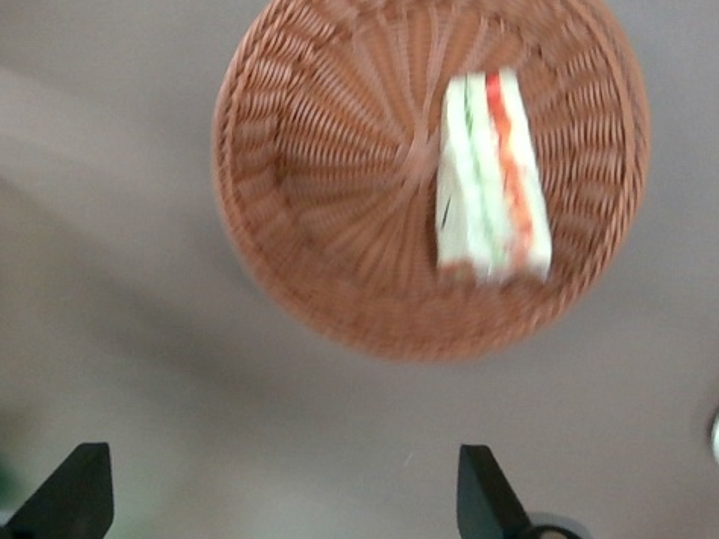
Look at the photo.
- Please tell me the depth of the spot at pixel (521,129) as seen from the camera.
[a] 0.244 metres
[b] 0.379 metres
- b
- The spot at pixel (710,509) and the spot at pixel (713,249): which one is nearer to the camera?
[a] the spot at pixel (710,509)
[b] the spot at pixel (713,249)
- b
- Determine whether the spot at pixel (607,390) or the spot at pixel (581,90) is closer to the camera.
[a] the spot at pixel (581,90)
[b] the spot at pixel (607,390)
- a
- In this picture, how far from the camera is the spot at pixel (369,56)?
[a] 0.889 metres
[b] 0.422 metres
- b
- Guess how far the spot at pixel (389,431) is from the lens.
[a] 0.172 metres
[b] 0.097 metres
[c] 0.541 metres
[d] 0.305 metres
- c
- Estimate the true distance between the spot at pixel (710,509) and the spot at pixel (713,249).
[a] 0.780 metres
[b] 0.243 metres
[c] 1.398 metres
[d] 0.435 metres
- b
